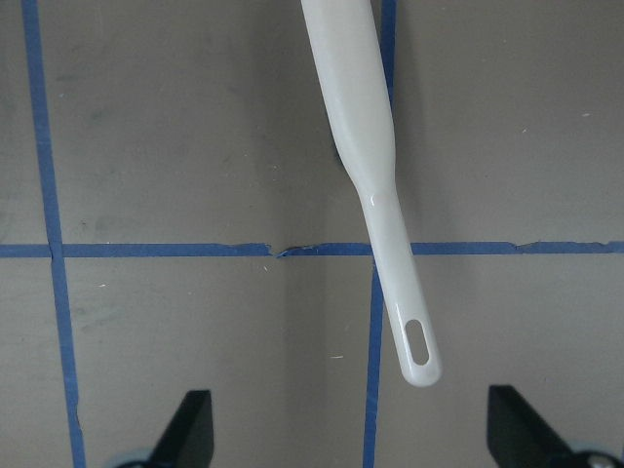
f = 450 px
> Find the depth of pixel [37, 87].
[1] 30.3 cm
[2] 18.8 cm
[1]
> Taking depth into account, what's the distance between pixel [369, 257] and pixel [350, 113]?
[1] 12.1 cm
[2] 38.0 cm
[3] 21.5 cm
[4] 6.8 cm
[1]
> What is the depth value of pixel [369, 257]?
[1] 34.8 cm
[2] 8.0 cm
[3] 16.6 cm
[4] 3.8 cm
[1]
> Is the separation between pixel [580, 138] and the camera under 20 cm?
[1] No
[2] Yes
[1]
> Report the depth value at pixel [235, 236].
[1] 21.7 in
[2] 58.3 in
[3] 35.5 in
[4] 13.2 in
[4]
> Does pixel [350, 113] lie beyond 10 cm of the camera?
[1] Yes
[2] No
[1]
